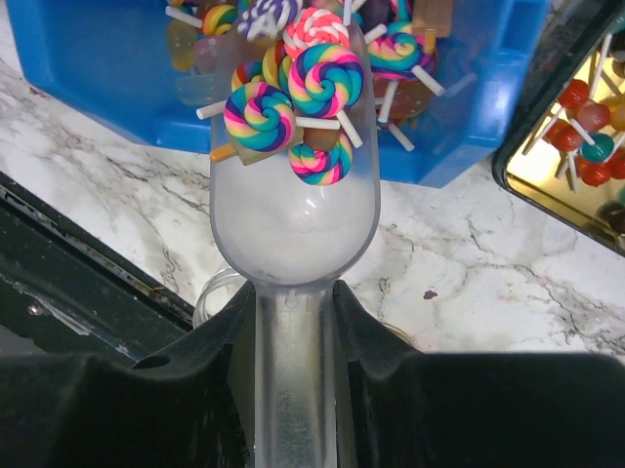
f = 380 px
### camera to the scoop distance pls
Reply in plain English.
The estimated depth of the scoop from the camera is 0.124 m.

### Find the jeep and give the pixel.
I don't see the jeep anywhere in the frame.

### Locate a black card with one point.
No black card in view, so I can't say.

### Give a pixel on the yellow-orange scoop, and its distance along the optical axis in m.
This photo doesn't show any yellow-orange scoop.

